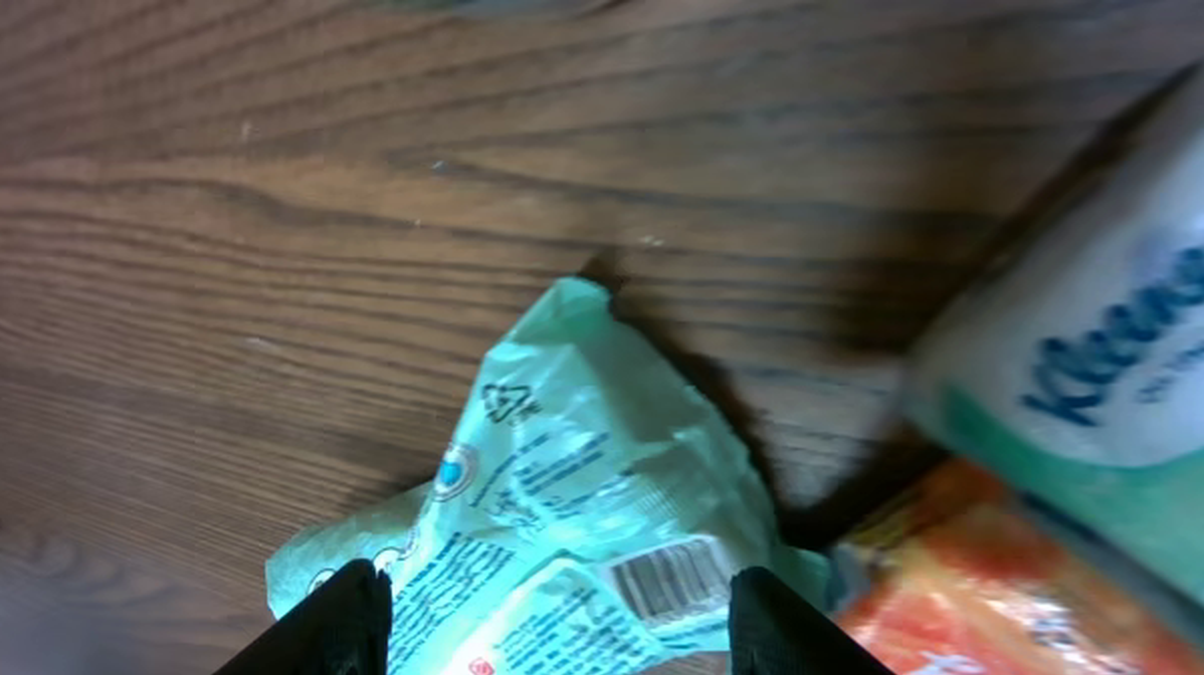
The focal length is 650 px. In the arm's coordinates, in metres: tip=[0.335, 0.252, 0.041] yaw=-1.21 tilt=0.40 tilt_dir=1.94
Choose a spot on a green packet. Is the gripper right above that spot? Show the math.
Green packet: at (565, 551)
Where the gripper would land: (632, 497)
Gap right in the image ≈ -0.014 m
Gap up in the image ≈ -0.016 m
Image right, in the arm's axes = (cos(yaw), sin(yaw)) = (cos(-1.21), sin(-1.21)) = (0.353, -0.936)
Image up, in the arm's axes = (-sin(yaw), cos(yaw)) = (0.936, 0.353)
Move = gap right × image right + gap up × image up = -0.014 × (0.353, -0.936) + (-0.016) × (0.936, 0.353) = (-0.020, 0.007) m
New position = tip + move = (0.335, 0.252) + (-0.020, 0.007) = (0.315, 0.259) m
Distance to move = √((-0.020)² + 0.007²) = 0.021 m
Lined up (within 0.02 m)? 0.021 ≥ 0.02, so no
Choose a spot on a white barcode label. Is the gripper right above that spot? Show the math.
White barcode label: at (668, 581)
Where the gripper would land: (632, 497)
Gap right in the image ≈ 0.008 m
Gap up in the image ≈ -0.017 m
Image right, in the arm's axes = (cos(yaw), sin(yaw)) = (cos(-1.21), sin(-1.21)) = (0.353, -0.936)
Image up, in the arm's axes = (-sin(yaw), cos(yaw)) = (0.936, 0.353)
Move = gap right × image right + gap up × image up = 0.008 × (0.353, -0.936) + (-0.017) × (0.936, 0.353) = (-0.013, -0.013) m
New position = tip + move = (0.335, 0.252) + (-0.013, -0.013) = (0.322, 0.239) m
Distance to move = √((-0.013)² + (-0.013)²) = 0.018 m
Lined up (within 0.02 m)? 0.018 < 0.02, so yes
